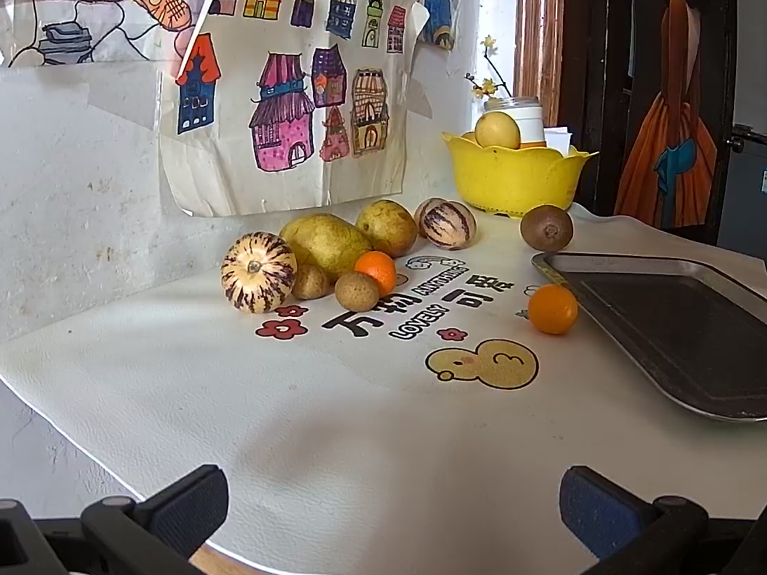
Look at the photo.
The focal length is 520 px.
**Is the metal tray located at [725, 353] supposed to come closer to the camera or go farther from the camera to get to the brown kiwi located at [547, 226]?**
farther

**From this view, does the striped melon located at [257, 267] appear narrower than 7 cm? Yes or no?**
Yes.

**Toward which side of the frame must the metal tray located at [725, 353] be moved to get to the yellow bowl located at [507, 181]? Say left or right.**
left

**Is it left or right that the brown kiwi needs to move in order to be horizontally centred in the image?**
left

